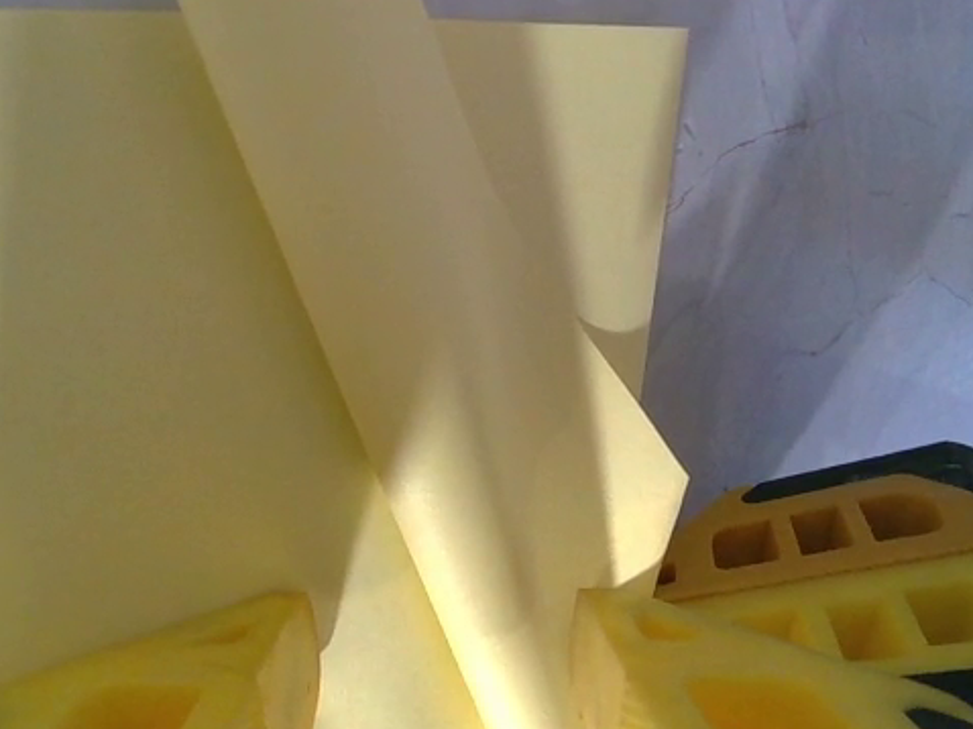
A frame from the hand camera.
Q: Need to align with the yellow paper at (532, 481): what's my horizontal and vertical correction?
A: right: 11 mm, then up: 17 mm
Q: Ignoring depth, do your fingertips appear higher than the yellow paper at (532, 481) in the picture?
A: no
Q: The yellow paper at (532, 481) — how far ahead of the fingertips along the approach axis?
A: 6 mm
